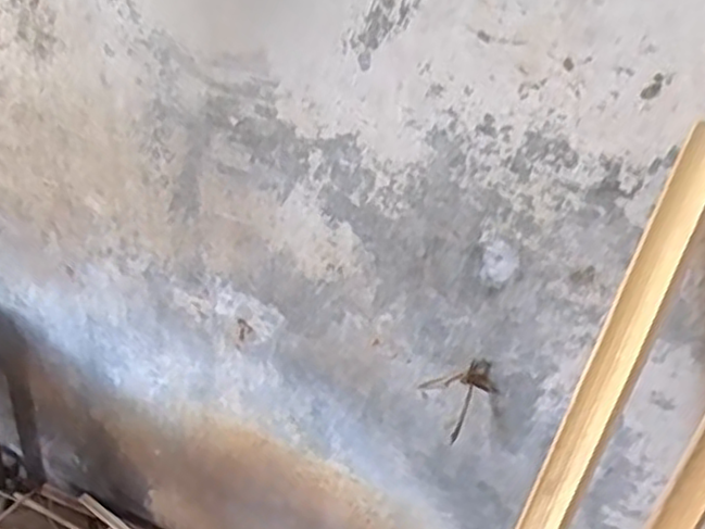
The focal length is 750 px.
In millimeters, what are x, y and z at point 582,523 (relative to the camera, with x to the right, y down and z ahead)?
(238, 275, 792)

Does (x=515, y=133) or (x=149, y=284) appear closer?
(x=515, y=133)

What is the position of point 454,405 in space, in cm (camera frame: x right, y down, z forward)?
(10.5, 15.5, 80.9)

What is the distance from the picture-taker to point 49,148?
887 millimetres

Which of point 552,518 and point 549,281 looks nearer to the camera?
point 552,518

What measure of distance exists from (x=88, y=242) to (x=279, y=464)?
0.379 metres

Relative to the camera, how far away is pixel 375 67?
0.684 metres

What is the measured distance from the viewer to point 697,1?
57.0 cm

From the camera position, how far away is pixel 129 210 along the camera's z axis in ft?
2.877

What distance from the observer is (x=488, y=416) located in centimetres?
79.4

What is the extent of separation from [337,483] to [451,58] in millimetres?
534

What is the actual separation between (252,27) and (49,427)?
0.784 m

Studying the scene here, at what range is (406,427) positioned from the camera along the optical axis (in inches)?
33.38

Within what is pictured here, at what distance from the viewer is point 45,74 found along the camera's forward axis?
84.3 centimetres

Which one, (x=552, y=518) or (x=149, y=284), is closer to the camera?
(x=552, y=518)

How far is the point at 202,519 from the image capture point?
1.104 meters

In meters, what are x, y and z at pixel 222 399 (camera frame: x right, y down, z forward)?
(-0.174, 0.180, 0.960)

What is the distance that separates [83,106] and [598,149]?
1.760 feet

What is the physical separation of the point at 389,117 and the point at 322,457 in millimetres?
439

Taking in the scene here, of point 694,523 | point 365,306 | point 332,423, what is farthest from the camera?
point 332,423

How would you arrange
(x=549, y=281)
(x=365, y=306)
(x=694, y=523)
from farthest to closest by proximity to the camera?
(x=365, y=306), (x=549, y=281), (x=694, y=523)

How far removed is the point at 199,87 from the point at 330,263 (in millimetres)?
218

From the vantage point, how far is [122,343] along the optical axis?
990 millimetres
